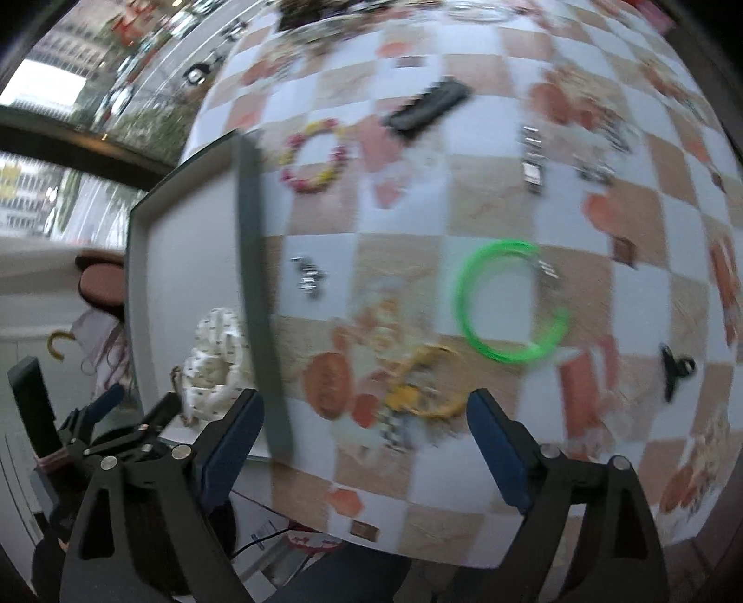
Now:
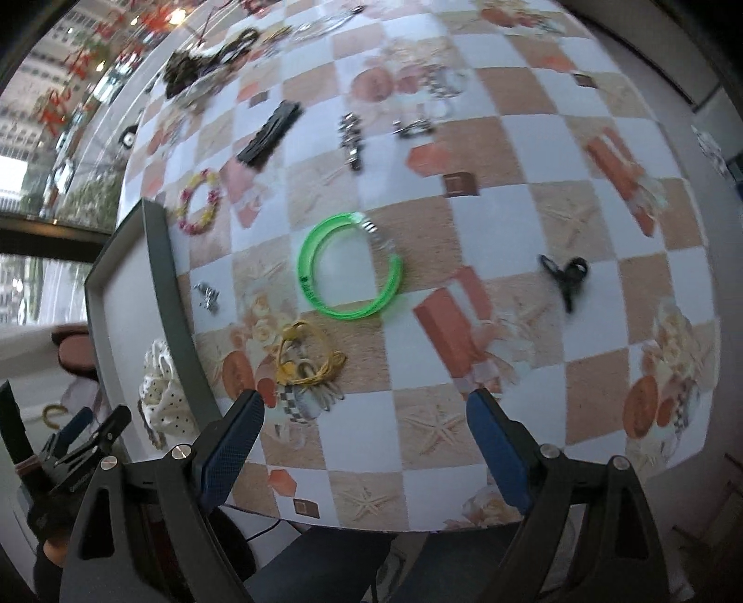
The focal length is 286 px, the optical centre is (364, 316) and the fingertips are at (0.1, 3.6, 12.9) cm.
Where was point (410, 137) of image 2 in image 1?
[587, 181]
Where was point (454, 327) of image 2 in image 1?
[585, 391]
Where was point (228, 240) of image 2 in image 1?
[353, 216]
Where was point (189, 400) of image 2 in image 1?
[261, 398]
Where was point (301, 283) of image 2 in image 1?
[456, 301]
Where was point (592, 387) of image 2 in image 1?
[655, 465]
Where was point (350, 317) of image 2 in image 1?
[501, 358]
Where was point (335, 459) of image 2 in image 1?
[423, 494]
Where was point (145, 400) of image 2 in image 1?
[192, 379]
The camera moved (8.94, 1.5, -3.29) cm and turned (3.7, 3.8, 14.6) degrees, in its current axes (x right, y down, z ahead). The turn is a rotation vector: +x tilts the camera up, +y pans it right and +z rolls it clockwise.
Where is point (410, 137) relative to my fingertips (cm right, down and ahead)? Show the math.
Same point in image 1: (587, 181)
Lens distortion: too large to triangulate
Depth ≈ 19.5 cm
Right of the camera ≈ 3.7 cm
Down from the camera ≈ -14.4 cm
From the fingertips = (right, down, depth) - fingertips = (3.7, -14.4, 19.5) - (0.1, 3.6, 12.9) = (3.6, -18.0, 6.6) cm
Between the fingers? no
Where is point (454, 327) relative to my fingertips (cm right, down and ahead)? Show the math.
Same point in image 1: (585, 391)
Lens distortion: too large to triangulate
Depth ≈ 18.8 cm
Right of the camera ≈ 6.2 cm
Down from the camera ≈ 0.7 cm
From the fingertips = (right, down, depth) - fingertips = (6.2, 0.7, 18.8) - (0.1, 3.6, 12.9) = (6.1, -2.9, 5.9) cm
Between the fingers? no
